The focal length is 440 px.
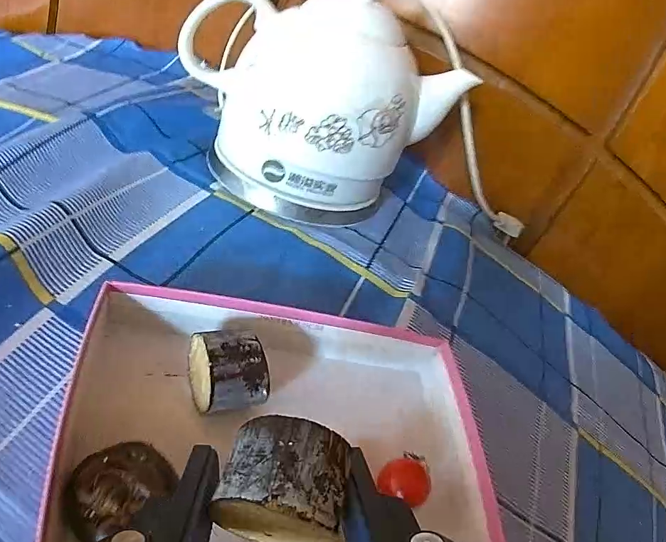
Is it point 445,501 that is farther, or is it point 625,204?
point 625,204

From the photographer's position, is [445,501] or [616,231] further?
[616,231]

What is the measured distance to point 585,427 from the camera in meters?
0.301

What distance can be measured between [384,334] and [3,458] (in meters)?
0.195

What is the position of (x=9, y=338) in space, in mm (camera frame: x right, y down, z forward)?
(-157, 28, 170)

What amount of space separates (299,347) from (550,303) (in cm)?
31.4

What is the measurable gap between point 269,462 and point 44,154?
0.294m

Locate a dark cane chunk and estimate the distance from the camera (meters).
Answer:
(279, 480), 0.089 meters

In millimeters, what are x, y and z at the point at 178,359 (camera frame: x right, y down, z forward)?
(-73, 41, 197)

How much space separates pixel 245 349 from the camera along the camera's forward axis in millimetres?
176

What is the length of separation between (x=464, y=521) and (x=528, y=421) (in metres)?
0.119

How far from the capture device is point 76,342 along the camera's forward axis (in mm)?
185

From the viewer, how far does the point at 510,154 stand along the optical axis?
17.68 inches

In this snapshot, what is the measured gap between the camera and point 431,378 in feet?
0.788

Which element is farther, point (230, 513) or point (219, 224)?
point (219, 224)

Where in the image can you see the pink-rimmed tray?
[474, 416]

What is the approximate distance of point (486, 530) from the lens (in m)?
0.167

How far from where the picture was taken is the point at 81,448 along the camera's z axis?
0.454ft

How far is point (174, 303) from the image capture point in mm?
195
